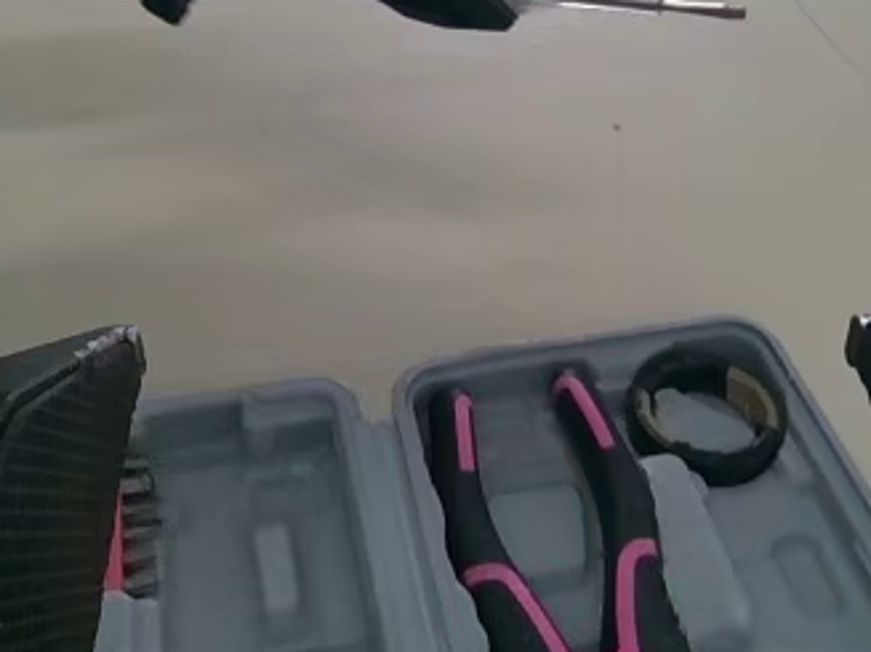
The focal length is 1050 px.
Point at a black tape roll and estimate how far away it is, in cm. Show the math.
Position in the image: (677, 368)
Edge pixels: (633, 384), (779, 449)
Apparent span = sqrt((779 - 633)^2 + (449 - 384)^2) = 160 px
Physical span ≈ 4.4 cm
Depth = focal length * physical span / apparent span = 1050 * 4.4 / 160 = 28.9 cm
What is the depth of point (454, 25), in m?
0.307
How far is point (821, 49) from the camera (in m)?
0.469
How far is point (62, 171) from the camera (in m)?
0.404
